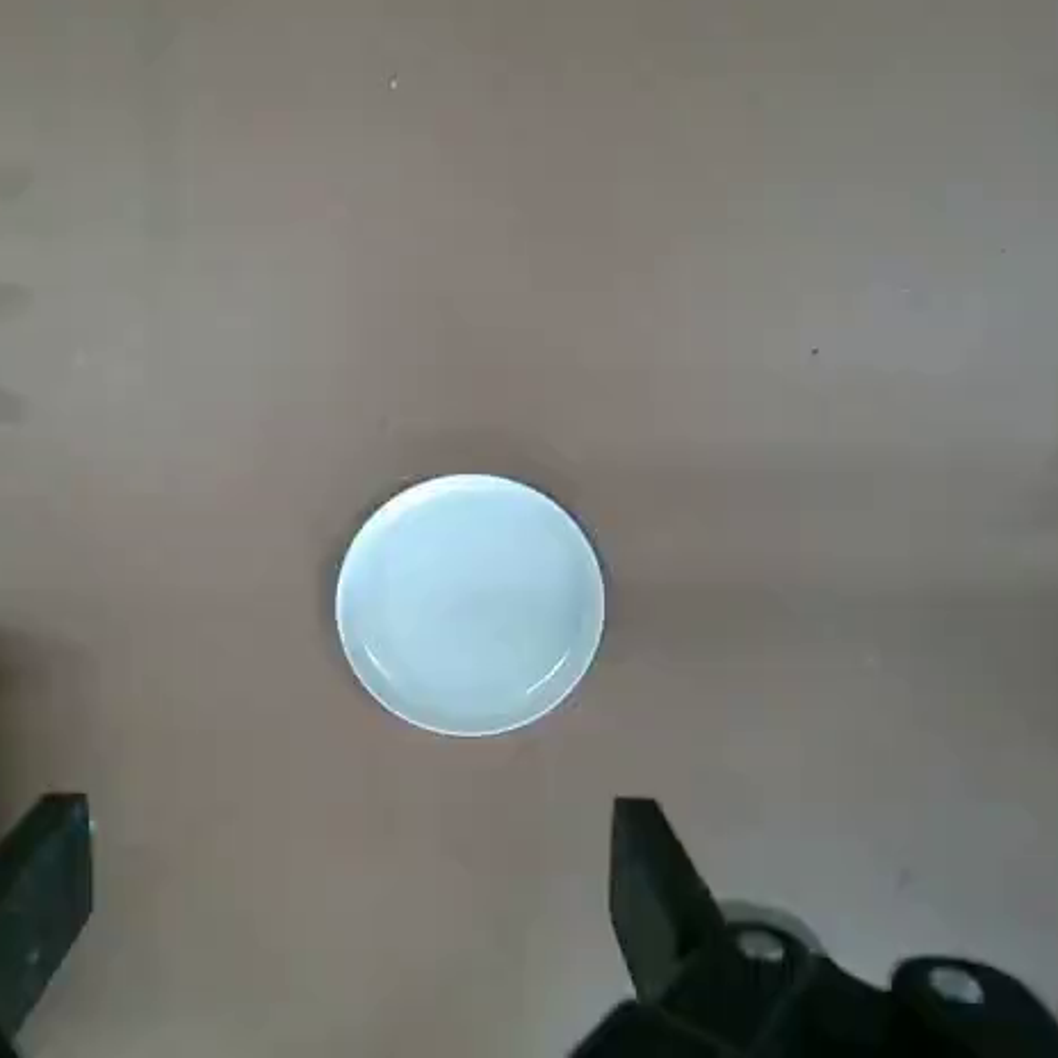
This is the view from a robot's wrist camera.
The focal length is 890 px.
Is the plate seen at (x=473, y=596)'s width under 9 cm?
No.
